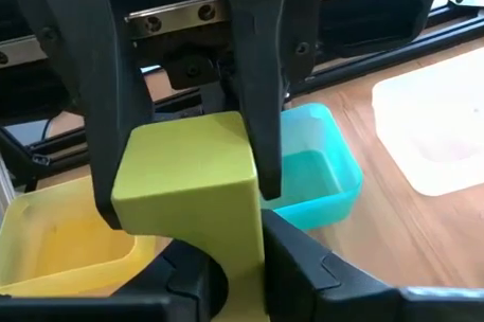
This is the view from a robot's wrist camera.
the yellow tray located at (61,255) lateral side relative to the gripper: left
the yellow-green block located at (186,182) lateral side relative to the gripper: left
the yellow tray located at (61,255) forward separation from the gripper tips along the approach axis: 11.3 in
